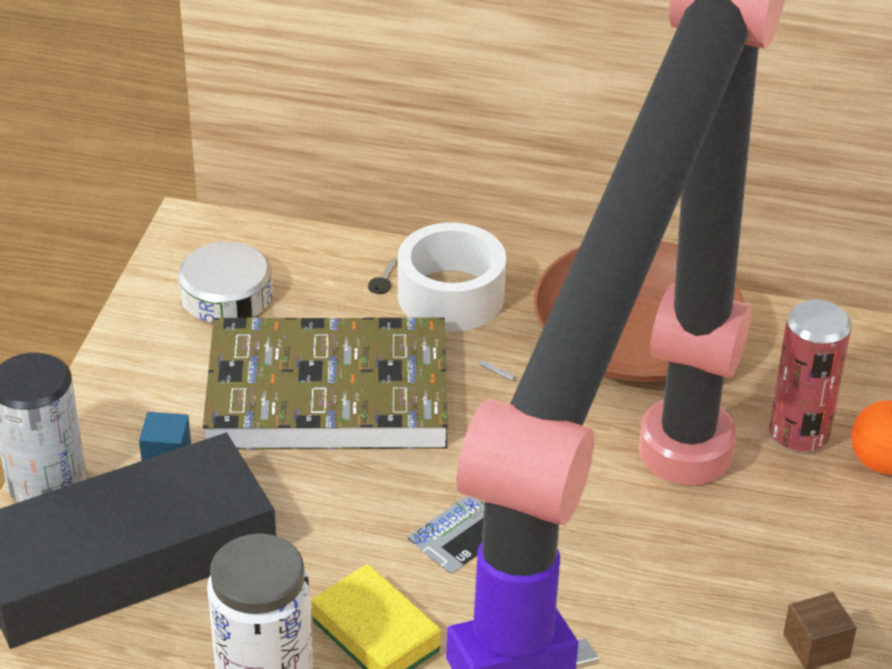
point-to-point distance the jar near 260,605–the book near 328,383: 35 centimetres
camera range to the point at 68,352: 309 centimetres
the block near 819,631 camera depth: 154 centimetres
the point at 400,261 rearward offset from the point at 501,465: 65 centimetres
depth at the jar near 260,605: 145 centimetres
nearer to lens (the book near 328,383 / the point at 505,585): The point at 505,585
